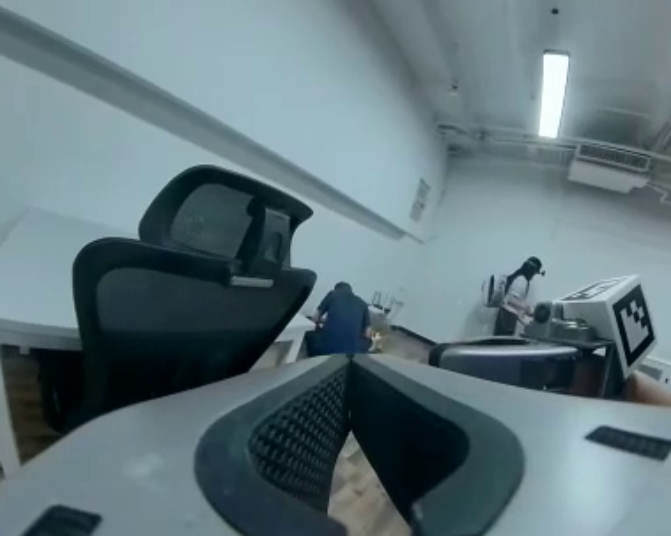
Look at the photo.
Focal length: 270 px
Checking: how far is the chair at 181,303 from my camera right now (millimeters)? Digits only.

429

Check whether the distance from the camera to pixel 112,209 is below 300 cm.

yes

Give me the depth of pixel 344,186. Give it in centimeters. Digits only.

210.0

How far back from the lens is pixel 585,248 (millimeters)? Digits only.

2509

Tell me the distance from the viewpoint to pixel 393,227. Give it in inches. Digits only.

116.8

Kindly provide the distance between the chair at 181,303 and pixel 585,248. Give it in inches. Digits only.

152.3

